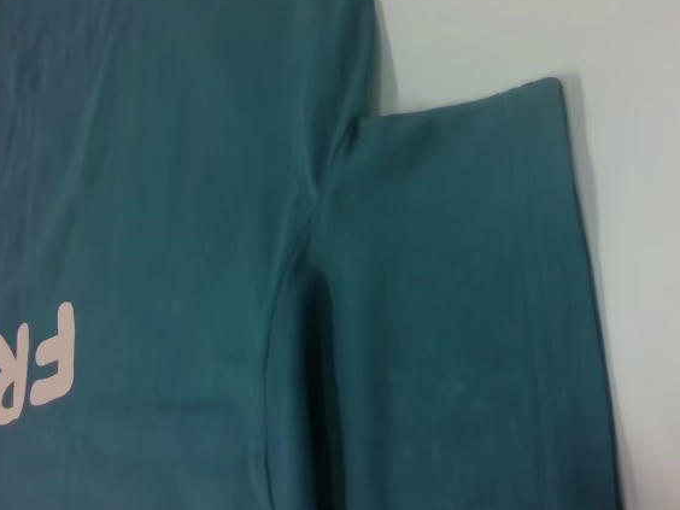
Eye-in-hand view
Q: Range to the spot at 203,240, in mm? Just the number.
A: 317
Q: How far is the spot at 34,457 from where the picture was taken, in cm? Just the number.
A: 35.1
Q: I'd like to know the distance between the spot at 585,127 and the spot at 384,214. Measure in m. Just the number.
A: 0.075
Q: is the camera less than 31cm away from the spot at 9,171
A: No
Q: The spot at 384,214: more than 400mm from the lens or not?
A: No
